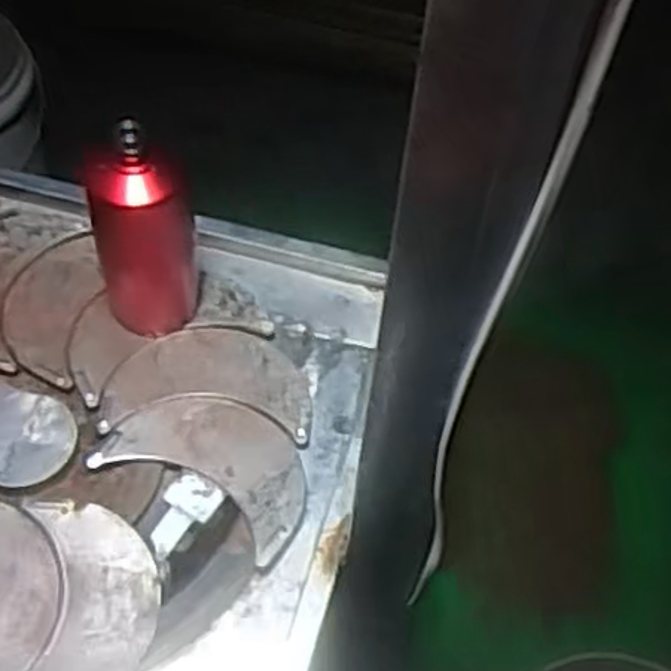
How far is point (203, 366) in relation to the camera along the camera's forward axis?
885 millimetres

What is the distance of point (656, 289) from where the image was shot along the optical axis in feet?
5.77

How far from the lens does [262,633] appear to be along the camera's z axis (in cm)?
75.9

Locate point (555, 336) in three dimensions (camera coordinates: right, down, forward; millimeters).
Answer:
(388, 3, 1755)

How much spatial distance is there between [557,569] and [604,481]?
178 mm

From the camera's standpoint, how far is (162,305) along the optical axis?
2.950ft

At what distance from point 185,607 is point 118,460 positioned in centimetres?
13.9

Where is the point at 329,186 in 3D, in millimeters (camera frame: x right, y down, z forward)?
(-11, -295, 1999)

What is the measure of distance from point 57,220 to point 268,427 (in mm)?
298

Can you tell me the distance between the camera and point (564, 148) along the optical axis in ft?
1.29

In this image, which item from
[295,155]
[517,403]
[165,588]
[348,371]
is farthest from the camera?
[295,155]

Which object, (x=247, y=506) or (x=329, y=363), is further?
(x=329, y=363)

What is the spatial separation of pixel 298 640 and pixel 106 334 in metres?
0.32

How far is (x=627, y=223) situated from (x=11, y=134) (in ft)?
3.38

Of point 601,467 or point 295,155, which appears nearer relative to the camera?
point 601,467

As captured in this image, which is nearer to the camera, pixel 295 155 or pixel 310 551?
pixel 310 551

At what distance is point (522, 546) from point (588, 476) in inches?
6.57

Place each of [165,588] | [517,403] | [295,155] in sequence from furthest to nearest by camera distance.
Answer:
1. [295,155]
2. [517,403]
3. [165,588]

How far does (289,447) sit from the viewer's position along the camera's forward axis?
2.765 ft

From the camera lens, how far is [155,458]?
2.738 feet

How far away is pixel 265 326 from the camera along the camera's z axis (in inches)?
35.80

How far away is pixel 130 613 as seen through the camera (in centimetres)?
75.5

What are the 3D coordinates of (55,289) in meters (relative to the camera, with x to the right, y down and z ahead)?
(-0.256, -0.042, 0.929)
